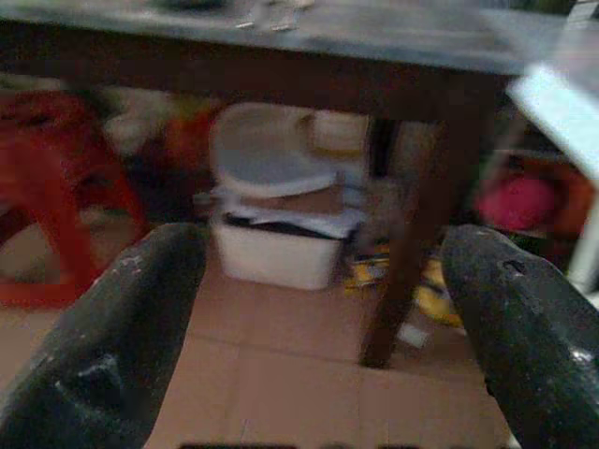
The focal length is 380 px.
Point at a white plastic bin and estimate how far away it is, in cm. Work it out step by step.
Location: (255, 254)
Edge pixels: (217, 244), (333, 269)
Size in the image = √((333 - 217)² + (269 - 244)²) = 119 px
Physical size ≈ 28.6 cm
Distance from the camera = focal length × physical size / size in the image = 380 × 28.6 / 119 = 91.3 cm
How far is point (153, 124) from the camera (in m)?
0.932
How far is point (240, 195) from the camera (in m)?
0.870
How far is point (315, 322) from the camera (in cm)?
92.2
